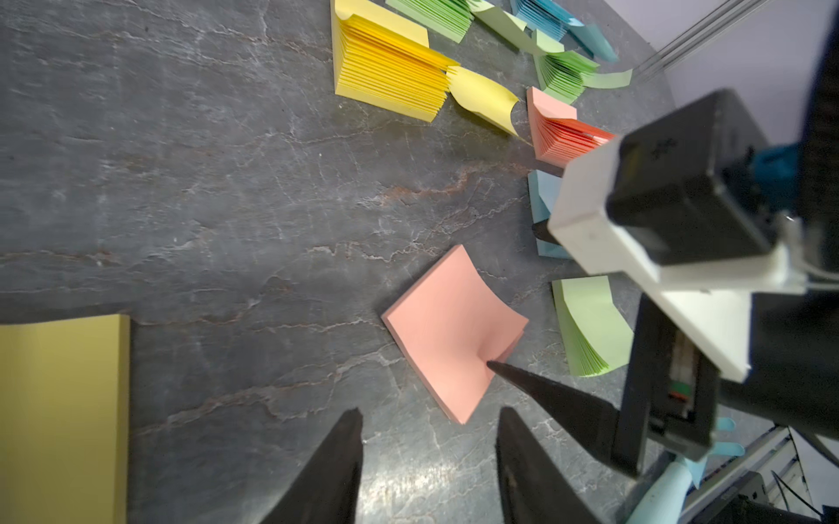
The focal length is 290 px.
With depth held fixed, what translation aligns the gripper with the pale yellow-green page at (74, 468)? Roughly is fine. 118 millimetres left / 16 millimetres down.
Depth reading at the pale yellow-green page at (74, 468)? Roughly is fine. About 99 millimetres.
